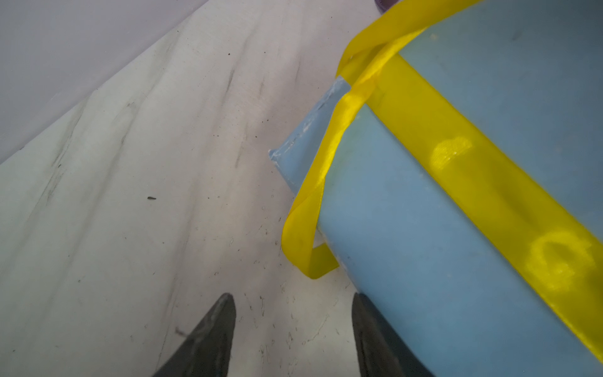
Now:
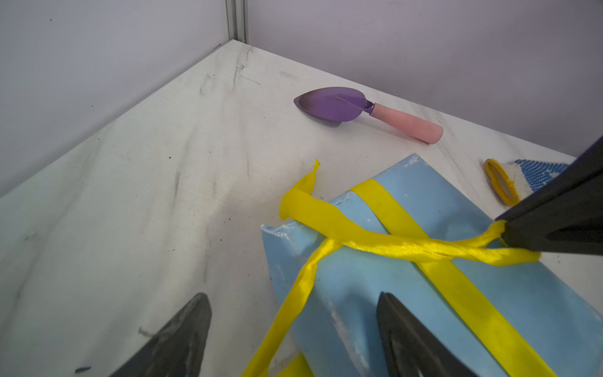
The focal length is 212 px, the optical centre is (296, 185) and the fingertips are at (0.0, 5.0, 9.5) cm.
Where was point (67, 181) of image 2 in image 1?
[154, 66]
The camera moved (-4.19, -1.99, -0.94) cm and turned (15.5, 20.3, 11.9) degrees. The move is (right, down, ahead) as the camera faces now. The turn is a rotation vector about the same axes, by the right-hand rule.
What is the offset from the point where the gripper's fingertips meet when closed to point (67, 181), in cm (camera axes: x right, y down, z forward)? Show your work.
Same point in image 1: (154, 66)
Lens distortion: small
With the camera's turn undone = (154, 66) rotated by (-15.5, -20.3, -11.9) degrees = (7, 149)
Parallax in x = 7 − 67 = -60 px
Pixels from centre = 7 − 296 = -289 px
Depth = (focal length × move right − pixels from centre × move ahead) ÷ parallax = (212 × (-4.19) − (-289) × (-0.94)) ÷ (-60) = (-888.28 − 271.66) ÷ (-60) = -1159.94 ÷ (-60) = 19.3 cm
Right of the camera = (x − centre x) × depth ÷ focal length = (67 − 296) × 19.3 ÷ 212 = -20.8 cm
Down from the camera = (y − centre y) × depth ÷ focal length = (181 − 185) × 19.3 ÷ 212 = -0.4 cm
From the fingertips = (right, down, depth) − fingertips = (-20.8, -0.4, 19.3) − (0.0, 5.0, 9.5) = (-20.8, -5.4, 9.8) cm
Between the fingers? no
